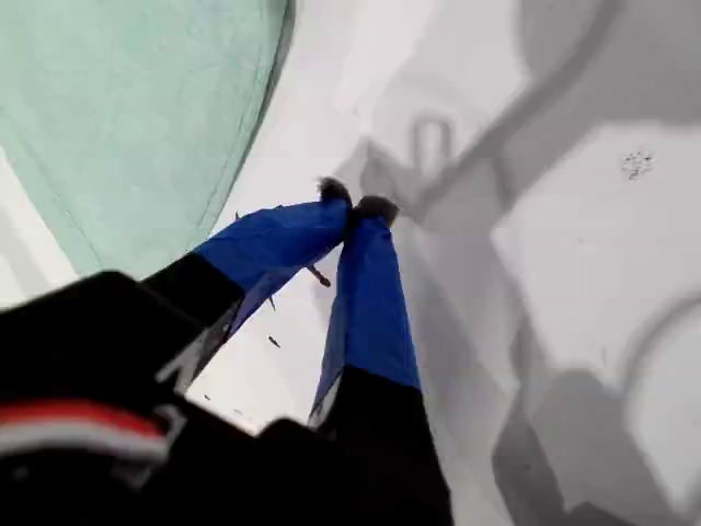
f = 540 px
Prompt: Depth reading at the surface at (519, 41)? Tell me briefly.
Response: It's about 0.177 m away.

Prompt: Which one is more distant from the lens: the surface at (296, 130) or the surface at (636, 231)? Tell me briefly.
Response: Probably the surface at (296, 130).

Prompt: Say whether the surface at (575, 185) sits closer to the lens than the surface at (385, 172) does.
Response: Yes

